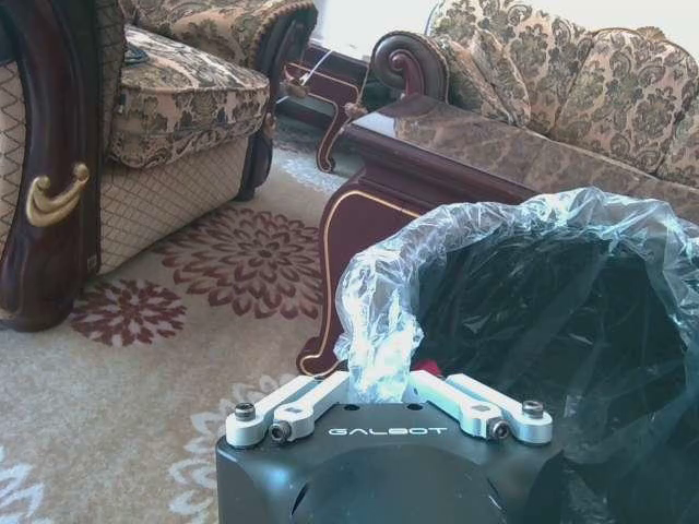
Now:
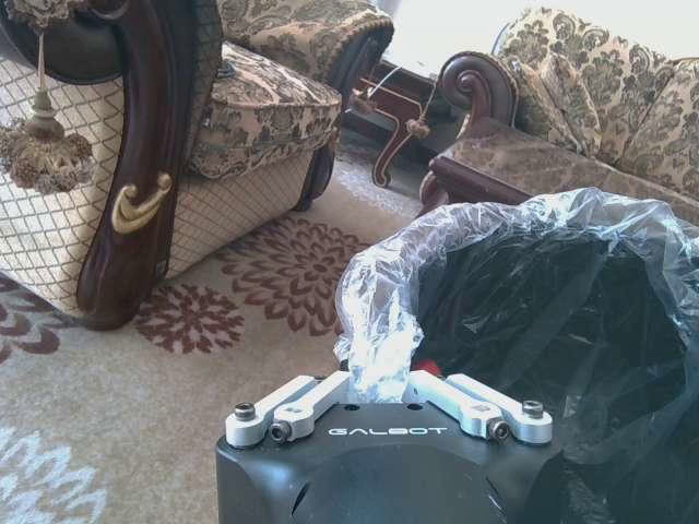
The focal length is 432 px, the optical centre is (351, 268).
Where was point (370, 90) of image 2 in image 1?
[305, 75]
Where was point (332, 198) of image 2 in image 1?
[276, 186]
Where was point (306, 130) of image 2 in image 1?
[232, 115]
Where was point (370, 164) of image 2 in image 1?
[314, 151]
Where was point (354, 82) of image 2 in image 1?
[282, 66]
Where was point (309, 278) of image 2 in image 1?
[254, 264]
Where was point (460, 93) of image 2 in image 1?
[393, 73]
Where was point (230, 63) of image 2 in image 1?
[145, 50]
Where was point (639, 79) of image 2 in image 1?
[563, 50]
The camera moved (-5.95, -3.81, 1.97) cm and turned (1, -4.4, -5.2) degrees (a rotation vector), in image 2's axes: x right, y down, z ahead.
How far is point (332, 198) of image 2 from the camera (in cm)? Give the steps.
In image 1: (276, 186)
Lens distortion: small
With the camera's turn undone = (276, 186) rotated by (-1, 4.4, 5.2) degrees = (317, 190)
Disparity in x = 317 - 332 = -15 px
Pixels from centre = 317 - 351 = -34 px
Depth = (focal length * move right - pixels from centre * move ahead) / disparity = (432 * (-5.95) - (-34) * 1.97) / (-15) = (-2570.4 - (-66.98)) / (-15) = -2503.42 / (-15) = 166.9 cm
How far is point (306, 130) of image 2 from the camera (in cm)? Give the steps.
In image 1: (232, 115)
Lens distortion: small
With the camera's turn undone = (232, 115) rotated by (-1, 4.4, 5.2) degrees = (281, 117)
Disparity in x = 281 - 306 = -25 px
Pixels from centre = 281 - 351 = -70 px
Depth = (focal length * move right - pixels from centre * move ahead) / disparity = (432 * (-5.95) - (-70) * 1.97) / (-25) = (-2570.4 - (-137.9)) / (-25) = -2432.5 / (-25) = 97.3 cm
